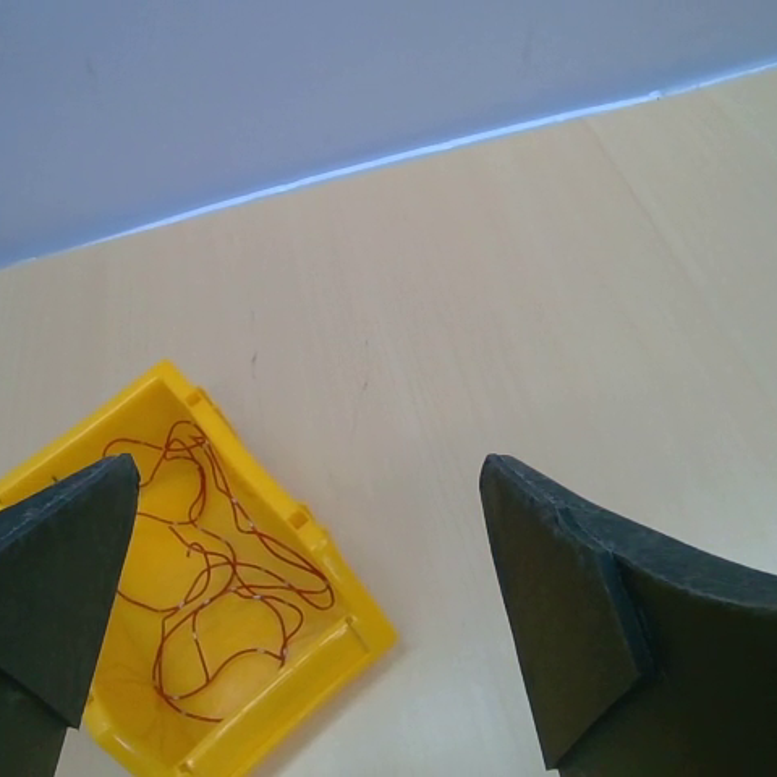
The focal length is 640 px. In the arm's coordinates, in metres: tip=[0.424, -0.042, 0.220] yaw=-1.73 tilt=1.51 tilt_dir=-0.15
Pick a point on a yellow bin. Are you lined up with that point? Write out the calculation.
Yellow bin: at (243, 622)
Where the gripper would land if it went straight down: (392, 648)
Offset right in the image ≈ -0.080 m
Offset up in the image ≈ 0.023 m
Image right, in the arm's axes = (cos(yaw), sin(yaw)) = (cos(-1.73), sin(-1.73)) = (-0.159, -0.987)
Image up, in the arm's axes = (-sin(yaw), cos(yaw)) = (0.987, -0.159)
Move = offset right × image right + offset up × image up = -0.080 × (-0.159, -0.987) + 0.023 × (0.987, -0.159) = (0.035, 0.075) m
Target = tip + move = (0.424, -0.042) + (0.035, 0.075) = (0.459, 0.033) m
Length of the move = √(0.035² + 0.075²) = 0.083 m
Lined up (within 0.02 m)? 0.083 ≥ 0.02, so no
